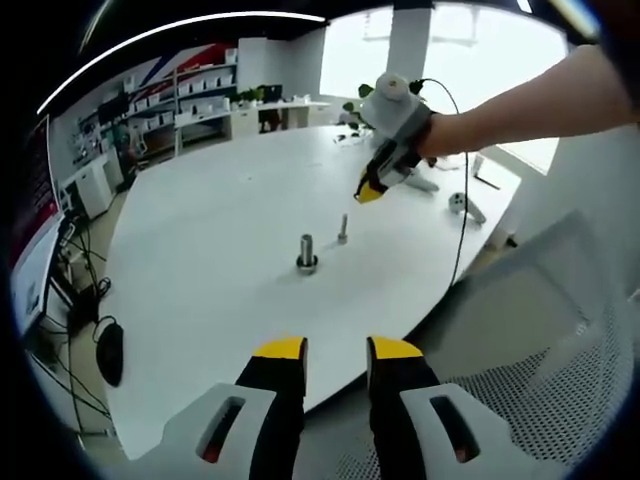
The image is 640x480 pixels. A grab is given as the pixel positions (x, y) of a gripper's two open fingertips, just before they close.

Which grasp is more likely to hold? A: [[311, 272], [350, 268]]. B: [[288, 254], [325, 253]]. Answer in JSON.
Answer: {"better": "B", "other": "misses"}

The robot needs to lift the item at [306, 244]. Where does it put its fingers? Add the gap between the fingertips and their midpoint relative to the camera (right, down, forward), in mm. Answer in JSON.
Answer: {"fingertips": [[289, 255], [322, 248]], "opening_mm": 55, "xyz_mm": [-43, 14, 338]}

